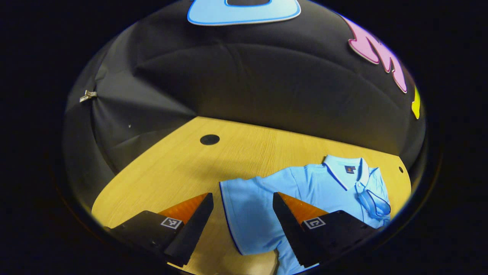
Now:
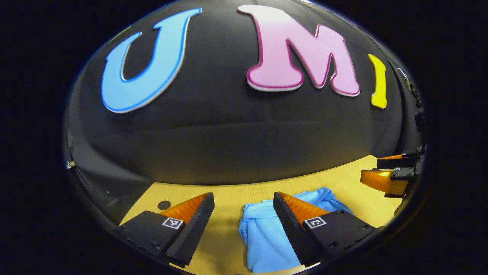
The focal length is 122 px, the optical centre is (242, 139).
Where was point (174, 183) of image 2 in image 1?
[227, 117]
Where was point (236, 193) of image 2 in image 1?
[300, 141]
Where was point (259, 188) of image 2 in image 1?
[319, 143]
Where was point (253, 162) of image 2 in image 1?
[334, 109]
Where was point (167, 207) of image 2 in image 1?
[213, 139]
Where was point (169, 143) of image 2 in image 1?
[261, 58]
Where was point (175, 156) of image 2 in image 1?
[258, 75]
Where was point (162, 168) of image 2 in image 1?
[228, 91]
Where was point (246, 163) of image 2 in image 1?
[328, 107]
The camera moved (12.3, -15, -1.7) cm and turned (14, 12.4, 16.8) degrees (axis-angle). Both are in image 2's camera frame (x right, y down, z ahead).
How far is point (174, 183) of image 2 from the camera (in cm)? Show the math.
Match in image 1: (227, 117)
Lens distortion: too large to triangulate
Depth by eye ~ 38.7 cm
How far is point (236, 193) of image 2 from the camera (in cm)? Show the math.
Match in image 1: (300, 141)
Lens distortion: too large to triangulate
Depth by eye ~ 36.4 cm
